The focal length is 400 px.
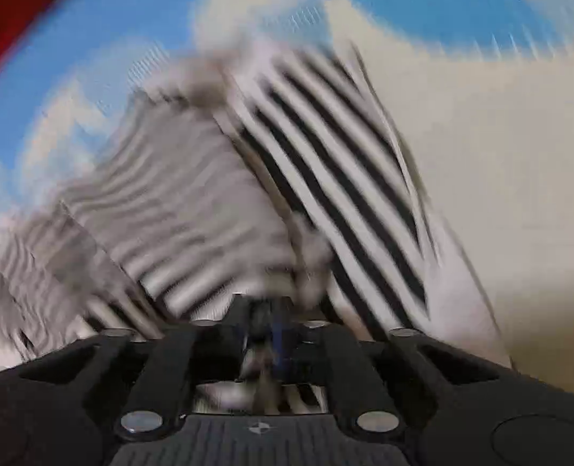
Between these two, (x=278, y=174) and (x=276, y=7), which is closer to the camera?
(x=278, y=174)

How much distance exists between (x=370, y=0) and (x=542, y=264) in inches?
9.46

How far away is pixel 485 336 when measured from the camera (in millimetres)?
176

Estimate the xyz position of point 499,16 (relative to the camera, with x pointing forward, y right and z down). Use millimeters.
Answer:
(234, 160, -156)

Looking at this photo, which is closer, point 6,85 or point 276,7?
point 276,7

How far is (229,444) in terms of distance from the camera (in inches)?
2.14

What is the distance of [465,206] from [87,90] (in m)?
0.435

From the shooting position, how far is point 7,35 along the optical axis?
58.0cm

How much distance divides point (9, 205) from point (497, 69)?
547mm

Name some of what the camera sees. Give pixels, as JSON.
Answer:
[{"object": "striped garment", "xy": [185, 226]}]

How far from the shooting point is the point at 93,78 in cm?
42.7

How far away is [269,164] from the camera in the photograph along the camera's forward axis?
0.243 metres

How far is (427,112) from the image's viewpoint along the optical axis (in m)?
0.241

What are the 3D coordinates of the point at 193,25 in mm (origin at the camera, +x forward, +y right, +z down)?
(371, -96, -216)

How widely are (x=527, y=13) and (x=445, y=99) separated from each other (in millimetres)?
106

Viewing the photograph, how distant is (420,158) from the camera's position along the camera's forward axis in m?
0.235

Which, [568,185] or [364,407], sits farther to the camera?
[568,185]

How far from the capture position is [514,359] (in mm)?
180
